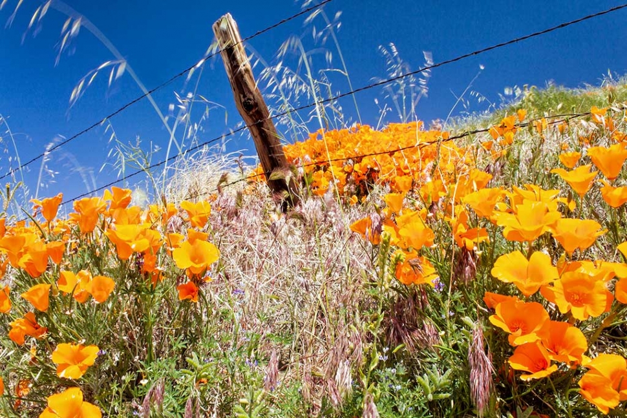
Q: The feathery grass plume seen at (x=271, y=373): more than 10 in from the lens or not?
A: Yep.
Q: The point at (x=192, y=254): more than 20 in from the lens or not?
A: Yep.
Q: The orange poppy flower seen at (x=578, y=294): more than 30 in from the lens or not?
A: Nope.
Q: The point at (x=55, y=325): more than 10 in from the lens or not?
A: Yep.
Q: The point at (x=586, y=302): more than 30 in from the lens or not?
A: Nope.
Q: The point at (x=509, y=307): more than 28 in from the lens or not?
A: Nope.
